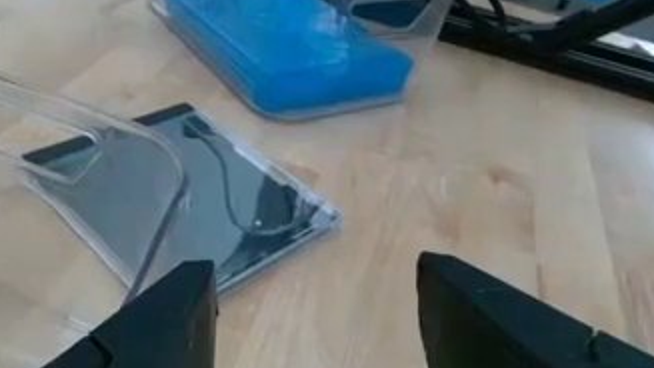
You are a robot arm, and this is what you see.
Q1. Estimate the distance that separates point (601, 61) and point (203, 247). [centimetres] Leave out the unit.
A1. 49.4

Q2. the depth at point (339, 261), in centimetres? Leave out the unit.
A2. 36.7

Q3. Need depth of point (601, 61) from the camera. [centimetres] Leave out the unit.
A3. 67.1

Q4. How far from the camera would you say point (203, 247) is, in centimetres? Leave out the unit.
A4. 34.7

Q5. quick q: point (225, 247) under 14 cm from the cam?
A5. Nope

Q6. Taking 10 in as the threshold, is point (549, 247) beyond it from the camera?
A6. Yep

